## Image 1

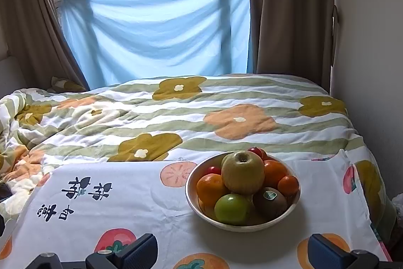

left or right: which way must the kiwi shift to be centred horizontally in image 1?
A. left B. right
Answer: A.
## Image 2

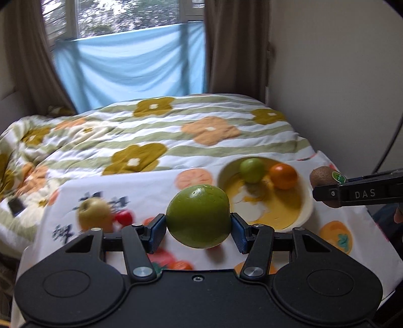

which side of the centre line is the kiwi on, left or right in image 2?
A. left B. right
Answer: B.
